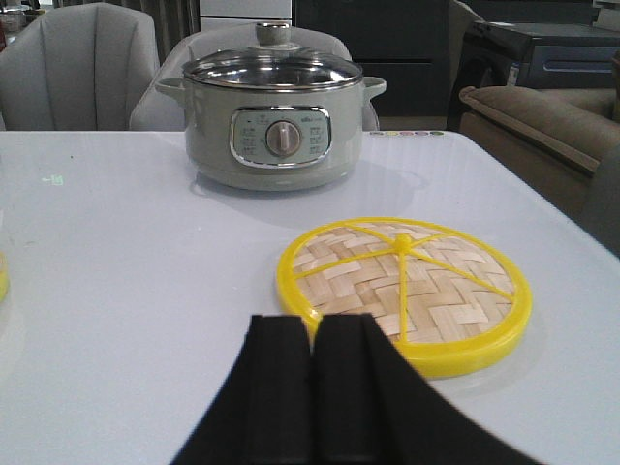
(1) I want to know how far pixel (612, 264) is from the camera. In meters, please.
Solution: 0.487
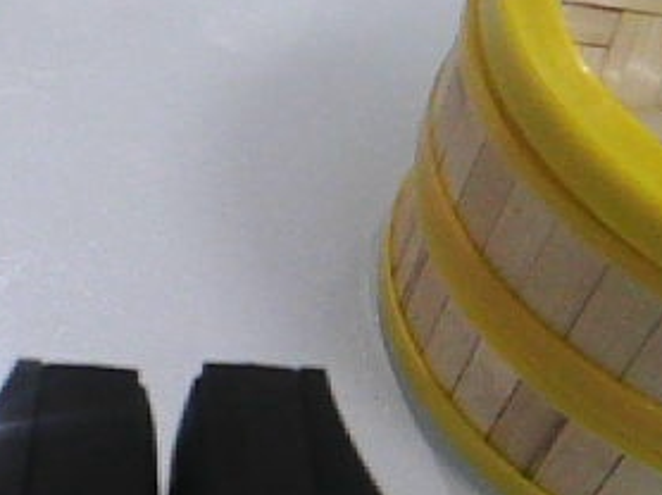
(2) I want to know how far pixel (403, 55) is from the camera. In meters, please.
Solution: 0.546
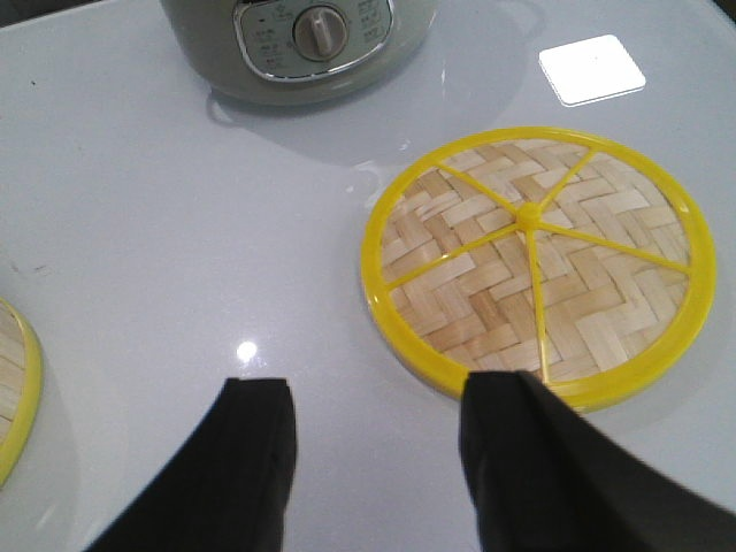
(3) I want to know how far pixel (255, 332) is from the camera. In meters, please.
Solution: 0.390
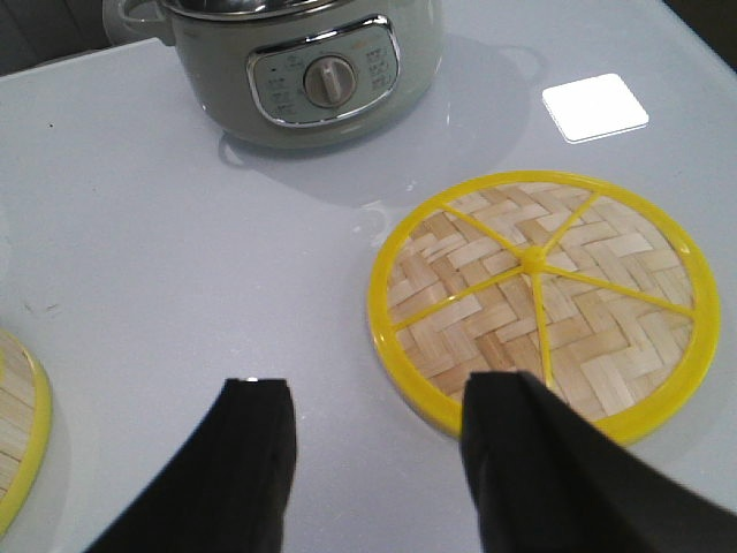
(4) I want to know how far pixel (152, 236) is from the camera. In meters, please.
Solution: 0.493
